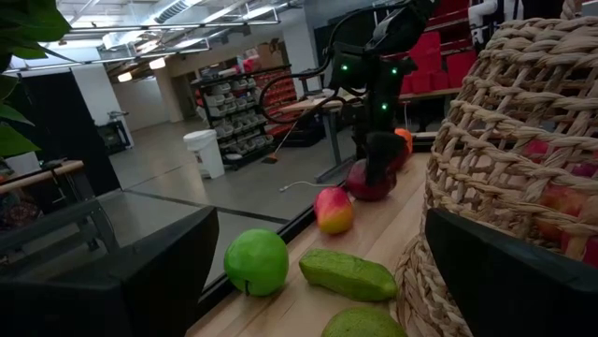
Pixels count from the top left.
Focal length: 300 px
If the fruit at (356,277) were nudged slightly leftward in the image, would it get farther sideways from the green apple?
no
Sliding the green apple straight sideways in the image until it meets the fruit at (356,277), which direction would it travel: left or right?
right
